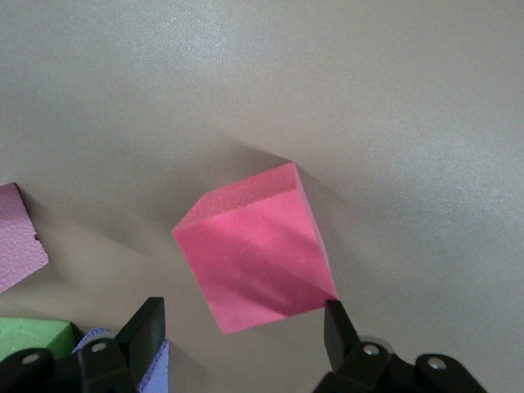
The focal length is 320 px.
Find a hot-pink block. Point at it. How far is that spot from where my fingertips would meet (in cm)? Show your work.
Where the fingertips would meet: pixel (244, 319), depth: about 16.4 cm
Hot-pink block: pixel (250, 241), depth: about 14.1 cm
Ahead = object depth - fingertip depth = 14.1 - 16.4 = -2.3 cm
Right of the fingertips: about 0.4 cm
Down from the fingertips: about -4.4 cm
Straight-line distance = sqrt(ahead^2 + right^2 + down^2) = sqrt((-2.3)^2 + 0.4^2 + (-4.4)^2) = 5.0 cm
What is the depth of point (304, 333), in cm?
22.4
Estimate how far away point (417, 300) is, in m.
0.21
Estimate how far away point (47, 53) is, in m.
0.18
